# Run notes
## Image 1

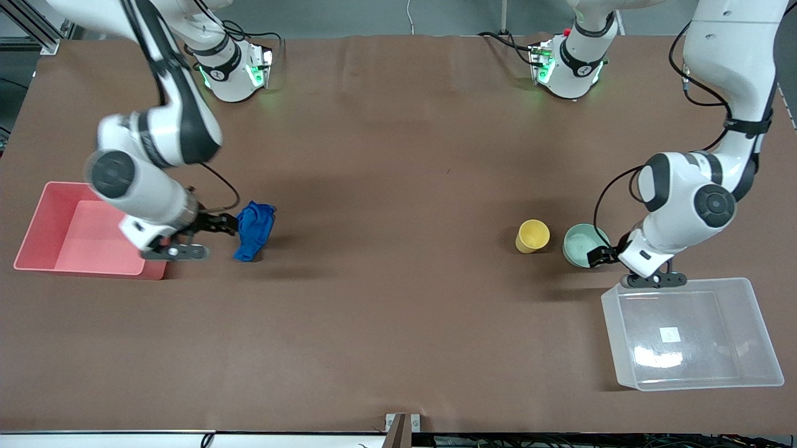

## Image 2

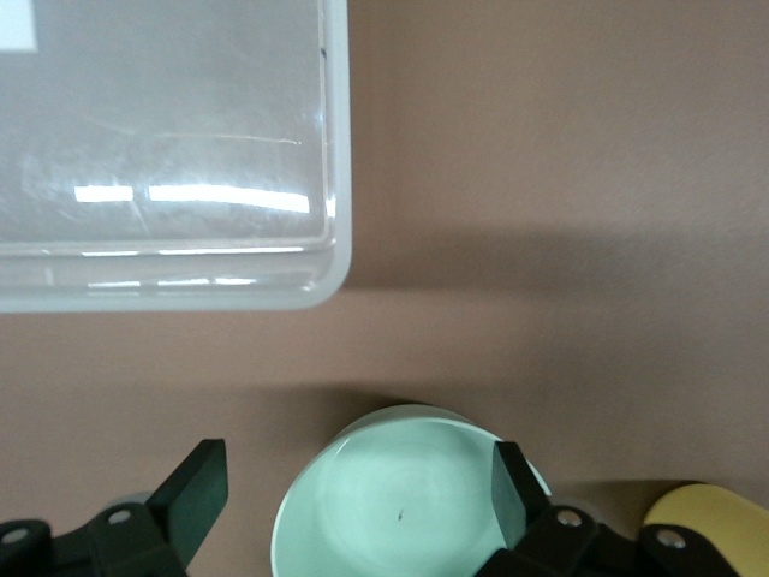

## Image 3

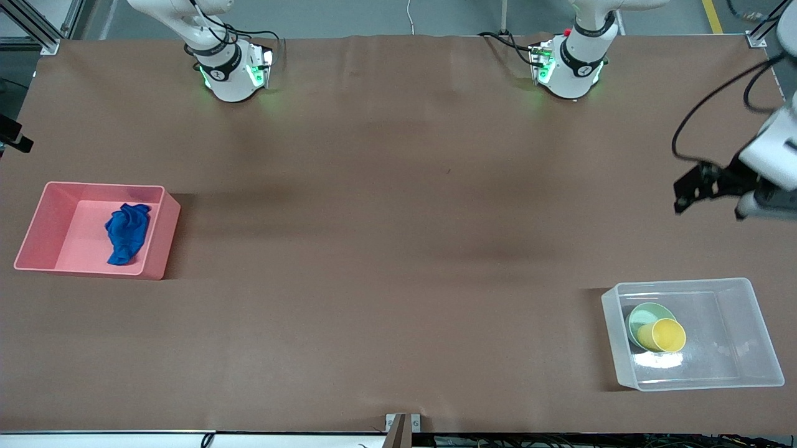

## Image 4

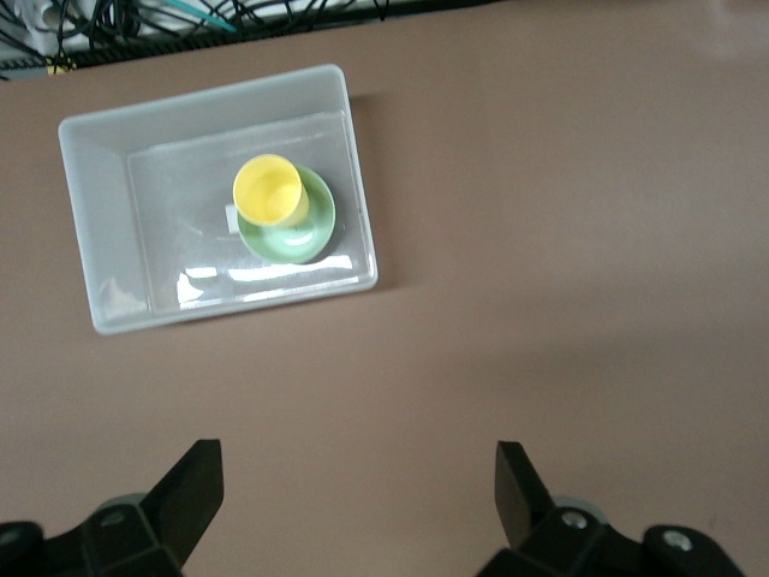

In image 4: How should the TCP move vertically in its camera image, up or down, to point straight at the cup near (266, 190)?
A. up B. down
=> A
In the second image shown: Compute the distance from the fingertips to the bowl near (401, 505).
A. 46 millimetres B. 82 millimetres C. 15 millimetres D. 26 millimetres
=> B
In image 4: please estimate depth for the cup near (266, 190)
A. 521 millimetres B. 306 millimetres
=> A
